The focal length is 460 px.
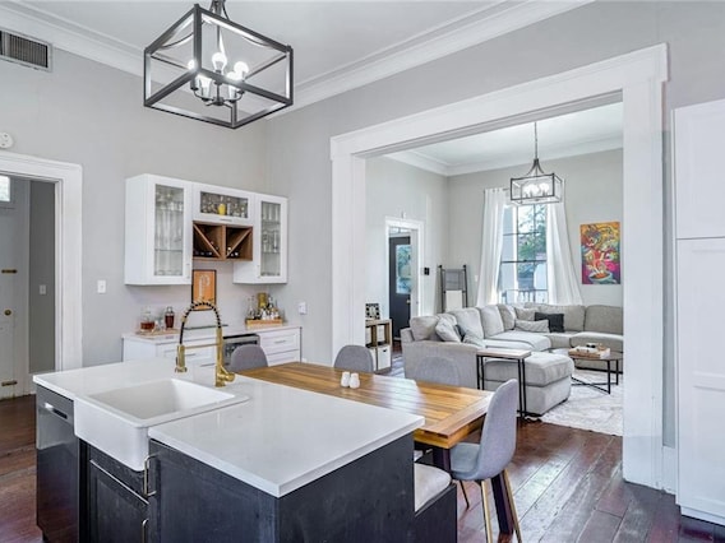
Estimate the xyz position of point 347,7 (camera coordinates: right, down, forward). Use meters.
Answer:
(-0.11, -1.95, 3.35)

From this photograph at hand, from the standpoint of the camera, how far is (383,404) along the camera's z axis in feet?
7.20

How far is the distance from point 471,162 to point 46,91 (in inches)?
267

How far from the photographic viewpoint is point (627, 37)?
118 inches

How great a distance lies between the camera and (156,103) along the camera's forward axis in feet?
7.29

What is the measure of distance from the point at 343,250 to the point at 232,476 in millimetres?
3569

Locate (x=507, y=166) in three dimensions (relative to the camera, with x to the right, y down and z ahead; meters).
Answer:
(2.62, -1.91, 8.38)

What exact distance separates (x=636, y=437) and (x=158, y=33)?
4.60 m

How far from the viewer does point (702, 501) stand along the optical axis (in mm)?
2476

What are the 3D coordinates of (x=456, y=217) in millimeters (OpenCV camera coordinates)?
(1818, -1056, 8955)

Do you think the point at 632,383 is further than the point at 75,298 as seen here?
No

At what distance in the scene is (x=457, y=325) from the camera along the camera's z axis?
19.9 ft

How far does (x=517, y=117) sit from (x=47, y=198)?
524 cm

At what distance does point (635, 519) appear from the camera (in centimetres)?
257

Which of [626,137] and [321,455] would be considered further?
[626,137]

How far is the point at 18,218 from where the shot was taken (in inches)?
197

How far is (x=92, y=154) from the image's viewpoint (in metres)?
3.84

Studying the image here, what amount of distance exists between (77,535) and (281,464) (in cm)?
133

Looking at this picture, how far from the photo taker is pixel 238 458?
3.74 ft

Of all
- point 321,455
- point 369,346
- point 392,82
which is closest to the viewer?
point 321,455

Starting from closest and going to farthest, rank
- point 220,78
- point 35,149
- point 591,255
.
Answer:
point 220,78, point 35,149, point 591,255

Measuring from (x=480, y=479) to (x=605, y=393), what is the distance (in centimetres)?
393

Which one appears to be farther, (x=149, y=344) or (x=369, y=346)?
(x=369, y=346)
